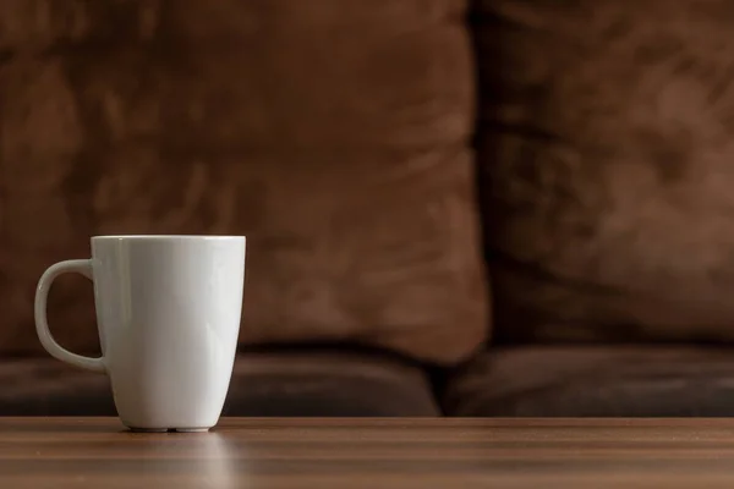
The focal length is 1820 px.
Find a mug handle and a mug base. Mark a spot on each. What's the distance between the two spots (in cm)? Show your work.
Mug handle: pixel (44, 324), depth: about 104.3 cm
Mug base: pixel (168, 429), depth: about 101.3 cm
Gap in the image plane: about 9.4 cm
Depth gap = 104.3 - 101.3 = 3.0 cm
Total distance = sqrt(gap in the image plane^2 + depth gap^2) = sqrt(9.4^2 + 3.0^2) = 9.9 cm
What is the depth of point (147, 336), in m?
0.995
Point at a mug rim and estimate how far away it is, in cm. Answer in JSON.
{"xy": [168, 237], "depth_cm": 98.4}
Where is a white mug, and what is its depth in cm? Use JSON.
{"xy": [160, 324], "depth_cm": 99.4}
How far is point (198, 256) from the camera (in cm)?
98.9
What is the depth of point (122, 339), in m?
0.999
